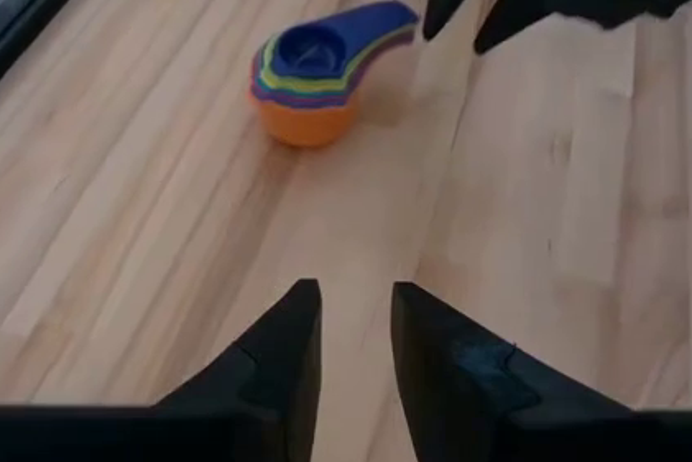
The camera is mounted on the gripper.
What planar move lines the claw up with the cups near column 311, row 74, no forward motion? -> The move is 0.016 meters left and 0.023 meters up.
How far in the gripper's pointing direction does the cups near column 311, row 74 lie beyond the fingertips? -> That'd be 0.288 meters.
